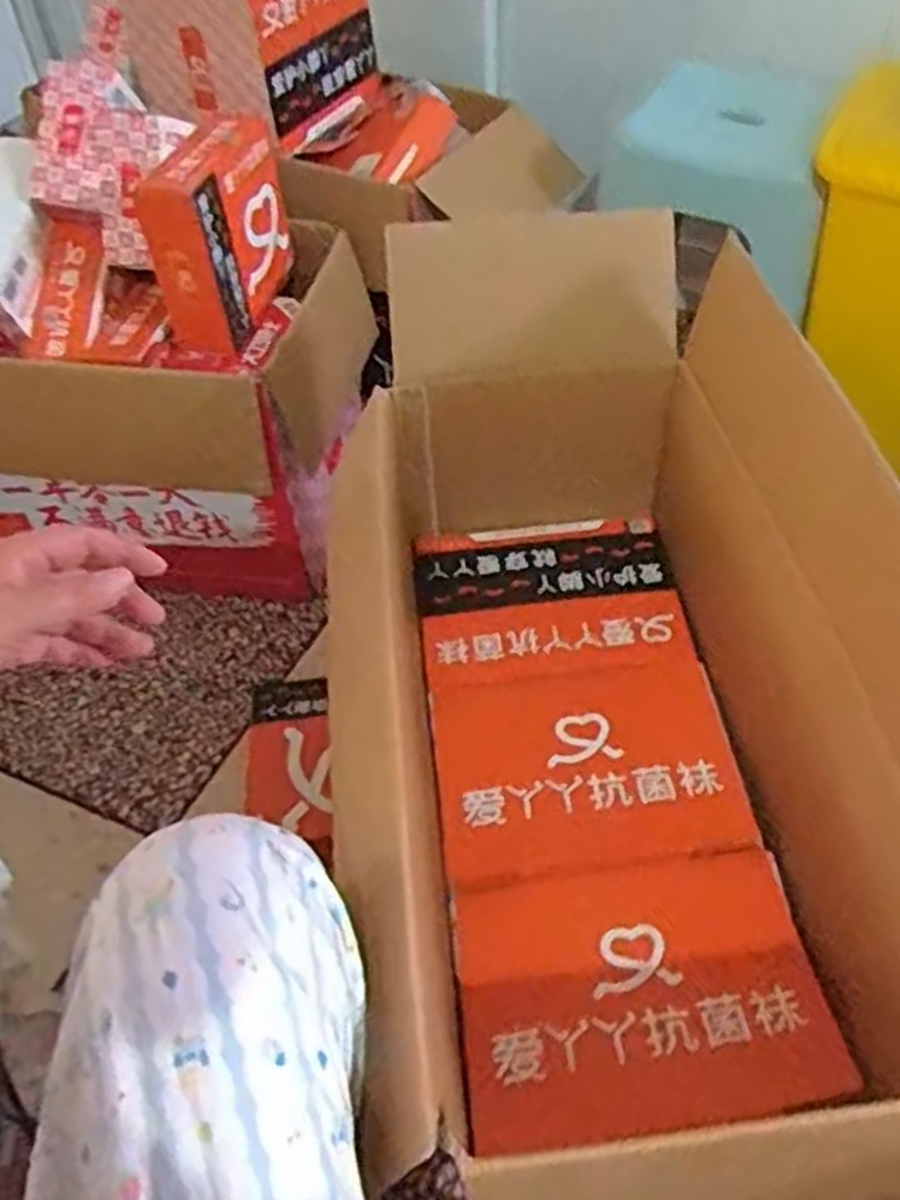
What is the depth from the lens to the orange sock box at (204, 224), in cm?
96.8
